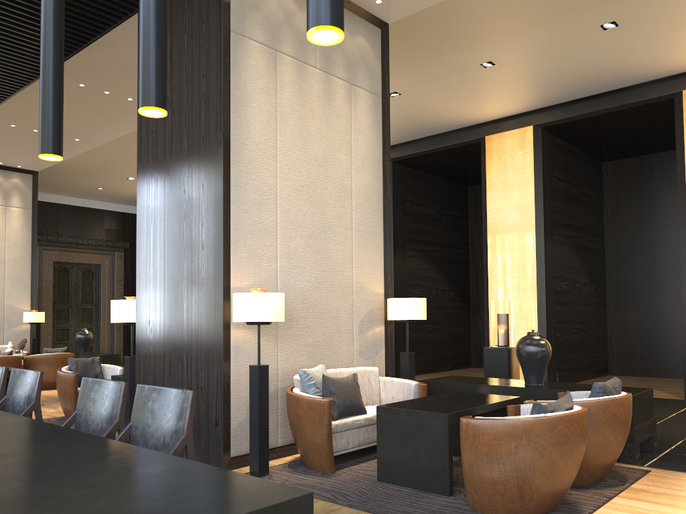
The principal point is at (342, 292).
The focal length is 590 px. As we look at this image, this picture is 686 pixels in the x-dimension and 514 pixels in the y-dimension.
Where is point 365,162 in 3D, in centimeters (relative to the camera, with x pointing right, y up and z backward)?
(22, 127, -582)

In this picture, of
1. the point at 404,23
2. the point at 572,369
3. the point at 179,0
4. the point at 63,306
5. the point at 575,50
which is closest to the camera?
the point at 179,0

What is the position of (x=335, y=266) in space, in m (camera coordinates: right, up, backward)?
(-0.07, 0.24, -5.43)

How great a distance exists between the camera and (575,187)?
1043 centimetres

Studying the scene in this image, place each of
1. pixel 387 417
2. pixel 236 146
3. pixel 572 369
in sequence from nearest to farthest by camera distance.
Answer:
1. pixel 387 417
2. pixel 236 146
3. pixel 572 369

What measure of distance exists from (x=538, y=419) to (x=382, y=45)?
4394mm

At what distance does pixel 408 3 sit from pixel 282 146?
209cm

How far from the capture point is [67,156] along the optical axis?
36.2 ft

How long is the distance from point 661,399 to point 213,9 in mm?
7195

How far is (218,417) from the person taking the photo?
4.44 m

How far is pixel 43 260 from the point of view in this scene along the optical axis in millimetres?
14974

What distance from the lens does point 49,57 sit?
1619mm

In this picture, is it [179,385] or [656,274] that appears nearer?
[179,385]

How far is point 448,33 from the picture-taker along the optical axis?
6.80 m

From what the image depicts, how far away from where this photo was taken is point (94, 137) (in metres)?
9.87

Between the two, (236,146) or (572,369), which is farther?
(572,369)

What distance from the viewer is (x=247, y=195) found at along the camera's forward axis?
4687 millimetres

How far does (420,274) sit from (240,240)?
7.68 metres

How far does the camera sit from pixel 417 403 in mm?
4198

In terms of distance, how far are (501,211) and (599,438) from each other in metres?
6.41

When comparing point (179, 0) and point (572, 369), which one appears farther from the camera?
point (572, 369)

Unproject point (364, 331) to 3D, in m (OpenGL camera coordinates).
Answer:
(0.20, -0.38, -5.70)

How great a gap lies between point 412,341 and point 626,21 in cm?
668
